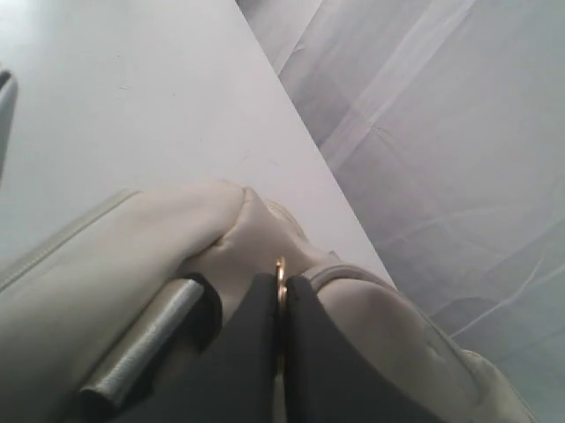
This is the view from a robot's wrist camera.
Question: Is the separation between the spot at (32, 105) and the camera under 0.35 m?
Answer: No.

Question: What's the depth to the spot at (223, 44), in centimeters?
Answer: 76 cm.

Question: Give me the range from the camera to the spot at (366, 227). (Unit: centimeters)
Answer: 75 cm.

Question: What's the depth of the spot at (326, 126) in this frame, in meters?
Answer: 0.84 m.

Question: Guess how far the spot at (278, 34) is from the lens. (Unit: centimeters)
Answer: 97 cm.

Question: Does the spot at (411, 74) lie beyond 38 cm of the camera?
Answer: Yes.

